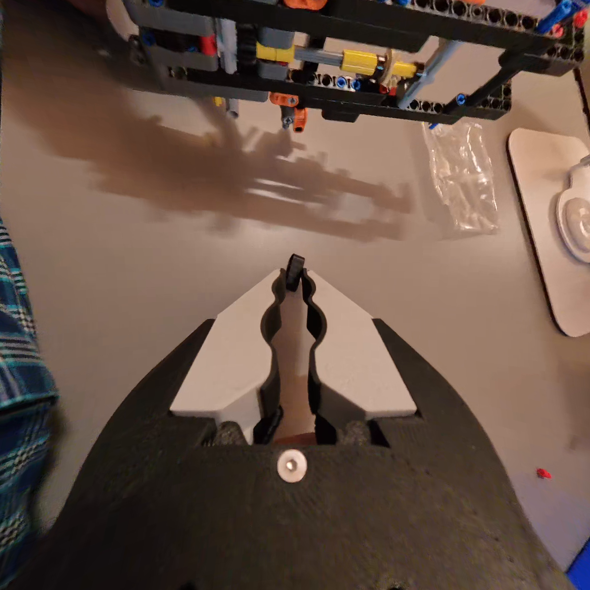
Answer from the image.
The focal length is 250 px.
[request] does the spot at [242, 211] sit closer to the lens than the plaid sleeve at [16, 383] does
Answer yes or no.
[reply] no
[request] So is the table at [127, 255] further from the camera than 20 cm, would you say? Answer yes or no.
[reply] no
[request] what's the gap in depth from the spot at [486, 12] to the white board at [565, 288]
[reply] 16.3 cm
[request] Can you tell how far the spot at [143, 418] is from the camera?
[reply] 6.1 cm
